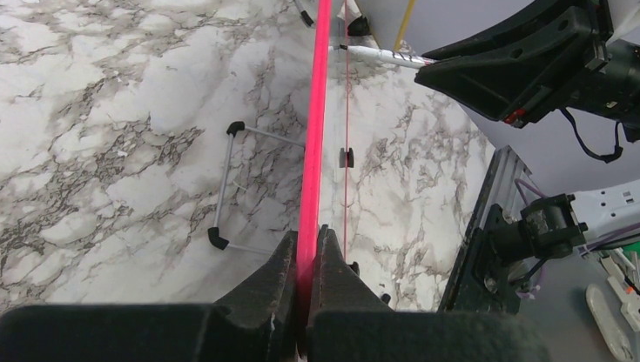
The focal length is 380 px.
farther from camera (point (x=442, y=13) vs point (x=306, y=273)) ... point (x=442, y=13)
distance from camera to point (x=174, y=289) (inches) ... 13.1
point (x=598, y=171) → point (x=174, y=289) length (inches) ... 34.5
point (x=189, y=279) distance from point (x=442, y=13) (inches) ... 28.7
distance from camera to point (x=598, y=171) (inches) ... 31.4
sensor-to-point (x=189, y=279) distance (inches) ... 13.5
